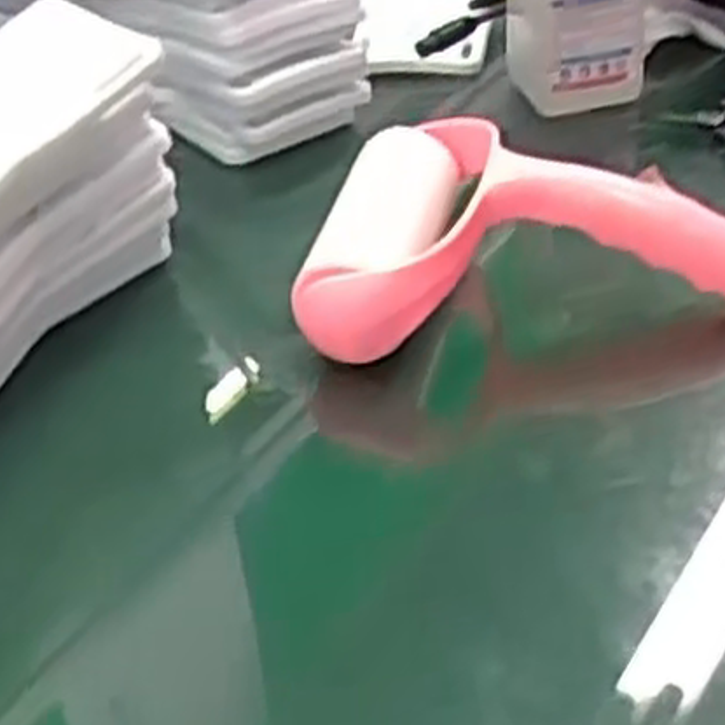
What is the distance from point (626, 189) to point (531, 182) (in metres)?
0.037

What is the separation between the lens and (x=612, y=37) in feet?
1.944

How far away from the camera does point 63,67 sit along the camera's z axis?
51.0 centimetres

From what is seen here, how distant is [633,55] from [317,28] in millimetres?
145

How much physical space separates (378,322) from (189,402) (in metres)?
0.157

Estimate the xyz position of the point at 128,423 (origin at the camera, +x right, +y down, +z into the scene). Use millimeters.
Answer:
(-99, 26, 567)

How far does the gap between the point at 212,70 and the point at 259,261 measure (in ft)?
0.305

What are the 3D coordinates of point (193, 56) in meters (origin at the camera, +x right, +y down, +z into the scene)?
(-0.075, -0.136, 0.596)

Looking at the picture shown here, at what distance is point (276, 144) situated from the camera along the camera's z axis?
610 mm

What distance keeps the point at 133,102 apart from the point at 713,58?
0.329 m

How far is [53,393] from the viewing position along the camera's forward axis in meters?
0.529

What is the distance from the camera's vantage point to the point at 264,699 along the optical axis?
46.25 inches

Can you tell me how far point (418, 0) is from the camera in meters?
0.905

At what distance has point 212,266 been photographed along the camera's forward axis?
2.117ft

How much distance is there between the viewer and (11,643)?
1.695 feet

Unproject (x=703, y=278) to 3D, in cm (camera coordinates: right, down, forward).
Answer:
(12.5, -3.1, 47.4)

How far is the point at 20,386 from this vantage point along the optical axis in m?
0.509

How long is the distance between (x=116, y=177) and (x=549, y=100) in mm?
222
